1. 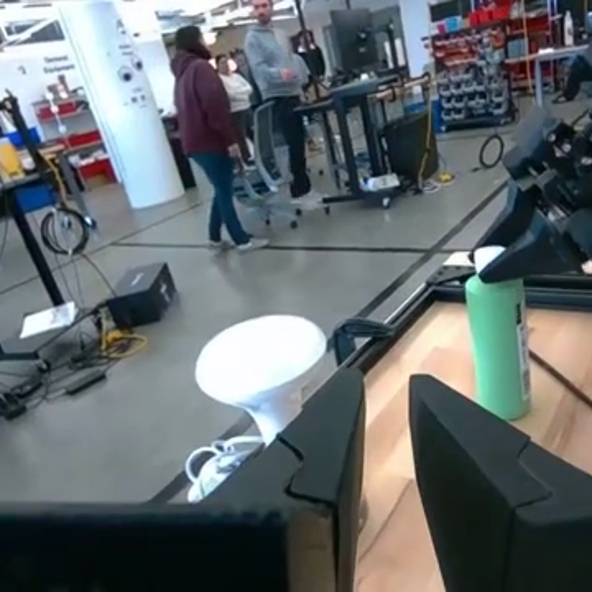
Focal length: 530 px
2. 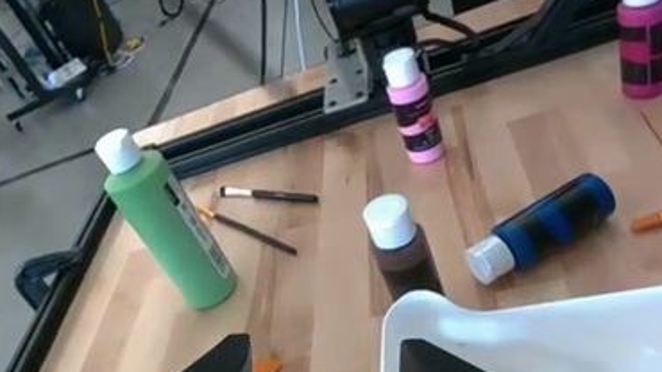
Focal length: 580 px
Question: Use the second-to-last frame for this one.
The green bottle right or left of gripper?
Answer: Right

